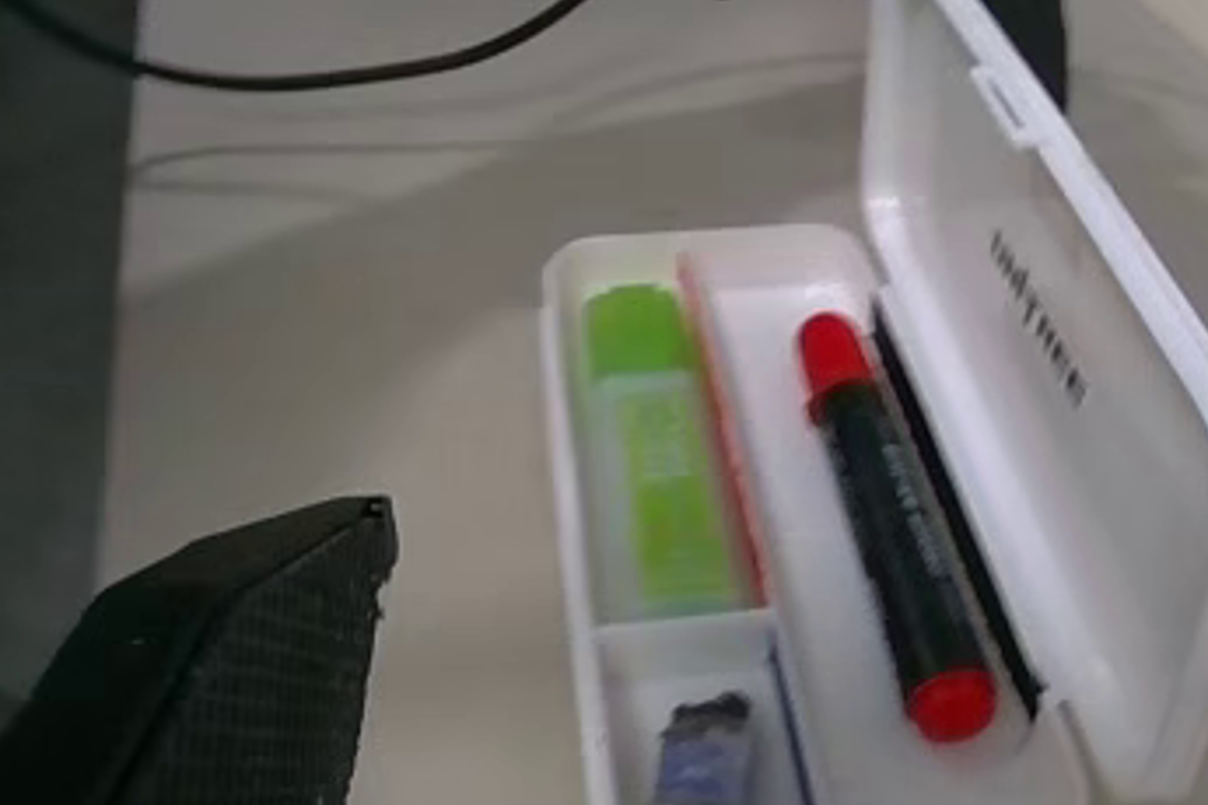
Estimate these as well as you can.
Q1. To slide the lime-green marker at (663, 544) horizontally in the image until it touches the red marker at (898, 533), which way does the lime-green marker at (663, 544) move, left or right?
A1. right

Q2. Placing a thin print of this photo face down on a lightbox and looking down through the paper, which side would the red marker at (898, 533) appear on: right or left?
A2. left

